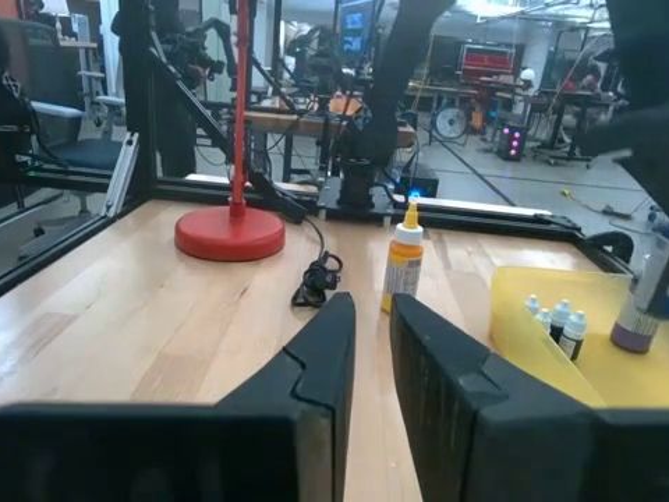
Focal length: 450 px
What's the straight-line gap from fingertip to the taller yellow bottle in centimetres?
approx. 33.6 centimetres
